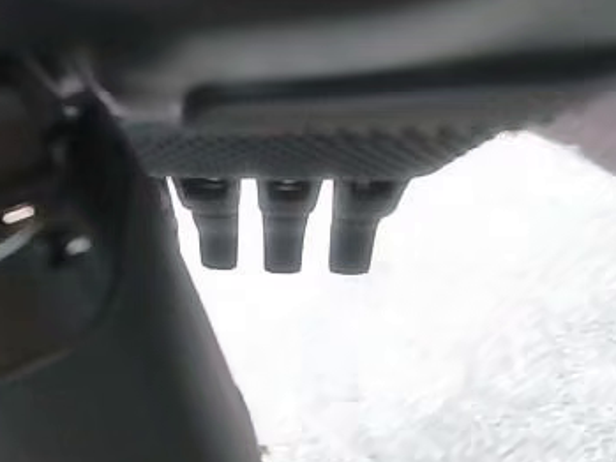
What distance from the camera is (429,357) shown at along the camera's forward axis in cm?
60.4

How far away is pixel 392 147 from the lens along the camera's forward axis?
0.242 ft

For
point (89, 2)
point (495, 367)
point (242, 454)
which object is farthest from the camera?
point (495, 367)

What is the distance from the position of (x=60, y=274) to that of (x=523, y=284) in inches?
24.69

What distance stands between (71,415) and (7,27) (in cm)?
4.5

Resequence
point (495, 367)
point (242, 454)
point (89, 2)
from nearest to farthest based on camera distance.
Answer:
1. point (89, 2)
2. point (242, 454)
3. point (495, 367)

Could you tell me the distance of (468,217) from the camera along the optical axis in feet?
2.323

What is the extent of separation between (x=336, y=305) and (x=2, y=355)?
2.107ft

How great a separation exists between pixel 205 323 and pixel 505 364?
1.813ft

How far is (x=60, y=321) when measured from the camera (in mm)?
59

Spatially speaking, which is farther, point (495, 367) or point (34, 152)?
point (495, 367)

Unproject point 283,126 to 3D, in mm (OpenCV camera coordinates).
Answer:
(-3, -12, 66)

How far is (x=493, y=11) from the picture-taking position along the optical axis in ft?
0.183

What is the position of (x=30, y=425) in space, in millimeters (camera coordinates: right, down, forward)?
(-35, 25, 62)

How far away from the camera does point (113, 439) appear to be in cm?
6.7

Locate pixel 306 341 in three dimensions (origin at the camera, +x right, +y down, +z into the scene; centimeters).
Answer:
(-0.3, 14.1, 67.5)

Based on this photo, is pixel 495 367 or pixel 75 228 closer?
pixel 75 228

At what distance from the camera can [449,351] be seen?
1.967 feet

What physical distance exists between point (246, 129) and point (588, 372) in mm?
572

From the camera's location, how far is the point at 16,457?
0.208ft

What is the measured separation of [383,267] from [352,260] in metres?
0.560

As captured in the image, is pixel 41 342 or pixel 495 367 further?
pixel 495 367

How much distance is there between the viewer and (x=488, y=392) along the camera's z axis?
1.836ft
